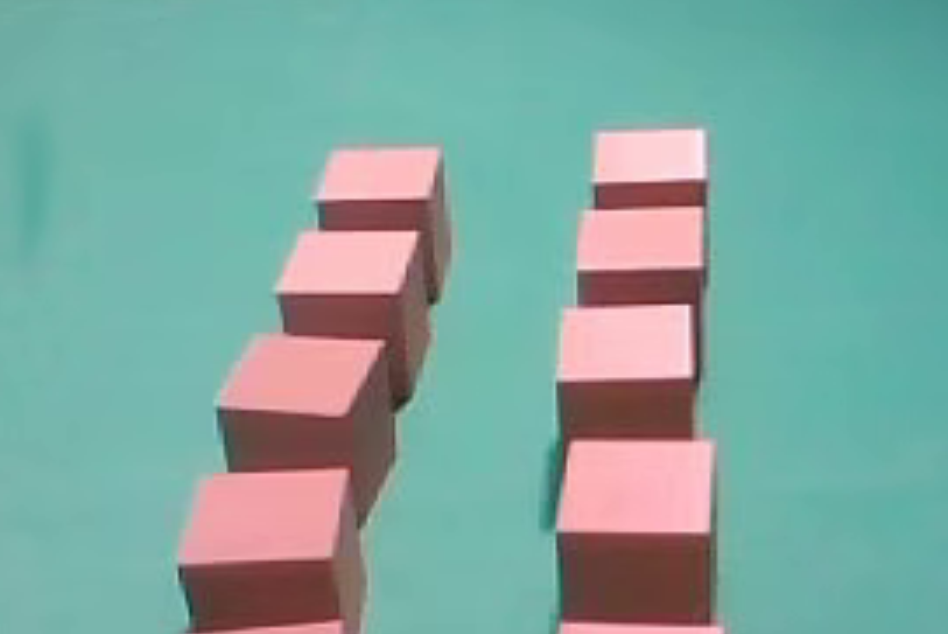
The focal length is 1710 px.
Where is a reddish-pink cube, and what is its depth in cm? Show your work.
Pixel: (306, 401)
Opposite edges: (227, 375), (394, 439)
Span in the image = √((394 - 227)² + (439 - 375)²) = 179 px
Physical span ≈ 3.9 cm
Depth = focal length × physical span / span in the image = 1710 × 3.9 / 179 = 37.3 cm
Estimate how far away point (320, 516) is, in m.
0.33
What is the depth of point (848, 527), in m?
0.36
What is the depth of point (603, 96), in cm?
55.3
